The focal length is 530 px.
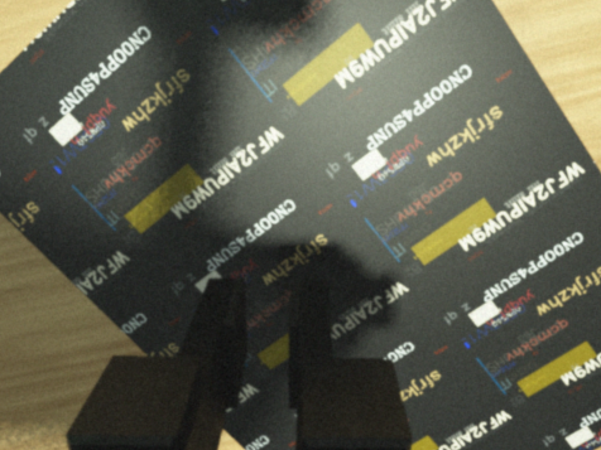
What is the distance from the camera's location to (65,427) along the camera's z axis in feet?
0.79

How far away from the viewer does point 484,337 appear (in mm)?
181

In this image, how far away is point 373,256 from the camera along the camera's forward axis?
0.17m

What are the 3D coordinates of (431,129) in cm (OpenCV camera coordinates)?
(3.9, -2.9, 15.7)

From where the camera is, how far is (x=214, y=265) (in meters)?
0.17

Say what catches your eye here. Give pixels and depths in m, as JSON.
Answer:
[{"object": "book", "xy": [344, 174], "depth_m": 0.163}]

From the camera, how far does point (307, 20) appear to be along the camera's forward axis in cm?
14.8

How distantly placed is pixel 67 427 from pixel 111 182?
0.448 ft

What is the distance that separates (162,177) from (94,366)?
109mm

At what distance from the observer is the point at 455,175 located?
0.531 ft

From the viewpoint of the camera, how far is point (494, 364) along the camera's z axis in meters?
0.18

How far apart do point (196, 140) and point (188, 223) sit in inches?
1.07

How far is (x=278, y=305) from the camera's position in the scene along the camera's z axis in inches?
7.03

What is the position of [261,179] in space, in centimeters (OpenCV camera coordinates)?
(-1.2, -1.4, 16.4)

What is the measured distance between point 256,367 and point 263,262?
41mm
